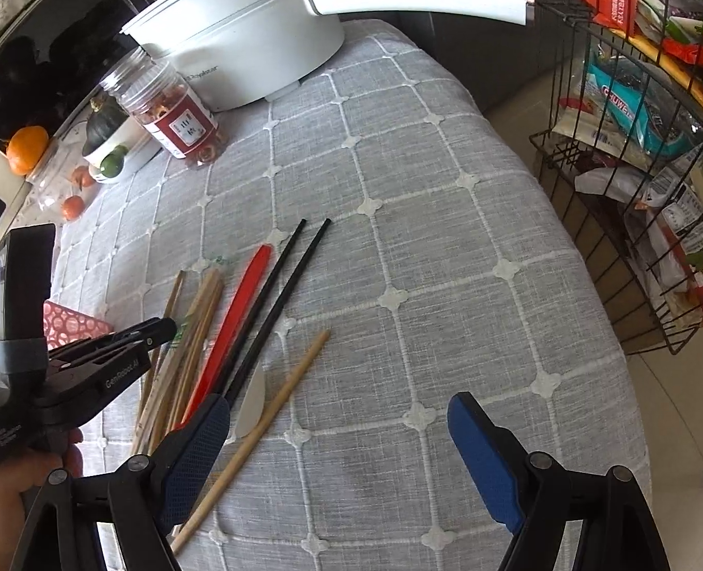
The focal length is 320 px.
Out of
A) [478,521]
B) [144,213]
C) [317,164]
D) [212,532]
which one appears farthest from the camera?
[144,213]

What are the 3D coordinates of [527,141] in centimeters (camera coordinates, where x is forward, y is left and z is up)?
(55.1, -37.1, 31.2)

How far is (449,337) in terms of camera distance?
0.554 ft

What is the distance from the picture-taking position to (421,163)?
0.219 metres

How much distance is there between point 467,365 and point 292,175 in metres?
0.194

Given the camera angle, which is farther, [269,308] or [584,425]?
[269,308]

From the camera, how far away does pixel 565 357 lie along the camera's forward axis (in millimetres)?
142

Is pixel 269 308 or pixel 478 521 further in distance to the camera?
pixel 269 308

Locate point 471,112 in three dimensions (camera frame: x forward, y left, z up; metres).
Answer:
(0.227, -0.101, 0.147)

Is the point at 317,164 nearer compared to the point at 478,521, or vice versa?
the point at 478,521

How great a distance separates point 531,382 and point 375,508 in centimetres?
10.8

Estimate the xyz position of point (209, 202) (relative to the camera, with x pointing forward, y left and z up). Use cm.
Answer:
(26.8, 13.1, 7.9)

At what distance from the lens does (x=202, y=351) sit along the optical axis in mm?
211

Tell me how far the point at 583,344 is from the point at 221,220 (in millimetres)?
280

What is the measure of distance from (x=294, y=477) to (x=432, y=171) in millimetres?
221

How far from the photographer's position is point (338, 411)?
17.0 centimetres

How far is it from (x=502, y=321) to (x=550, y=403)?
5.4 cm

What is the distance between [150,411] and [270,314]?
0.124m

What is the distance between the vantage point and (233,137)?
11.74 inches

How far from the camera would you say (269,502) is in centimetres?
15.6

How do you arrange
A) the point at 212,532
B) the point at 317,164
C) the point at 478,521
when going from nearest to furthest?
1. the point at 478,521
2. the point at 212,532
3. the point at 317,164

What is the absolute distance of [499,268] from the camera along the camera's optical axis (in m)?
0.175

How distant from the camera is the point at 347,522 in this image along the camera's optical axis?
0.463 ft
